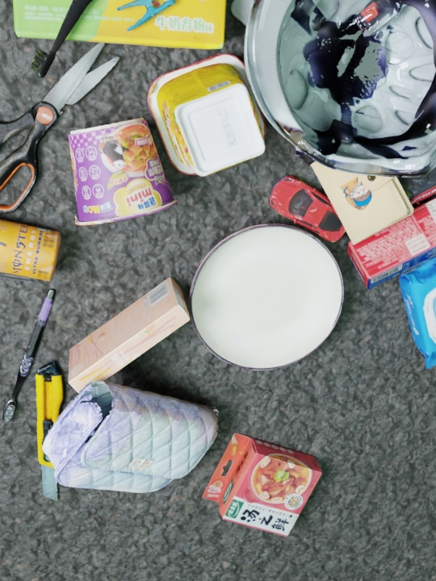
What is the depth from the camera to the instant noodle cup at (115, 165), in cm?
79.6
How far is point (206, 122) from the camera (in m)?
0.726
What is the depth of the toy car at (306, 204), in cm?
89.1
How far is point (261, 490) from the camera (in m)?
0.995
